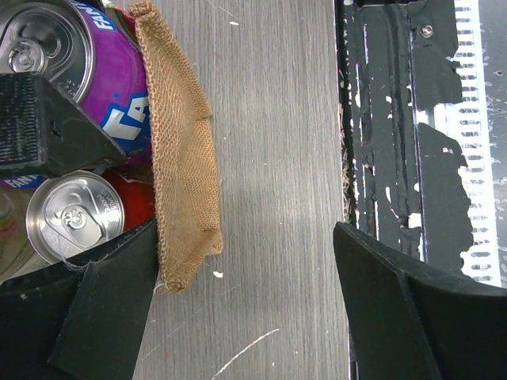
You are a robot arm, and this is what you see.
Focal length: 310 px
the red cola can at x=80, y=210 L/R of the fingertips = Left
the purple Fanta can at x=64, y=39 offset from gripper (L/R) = Left 7 centimeters
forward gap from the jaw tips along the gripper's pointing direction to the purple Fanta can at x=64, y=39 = 3 centimeters
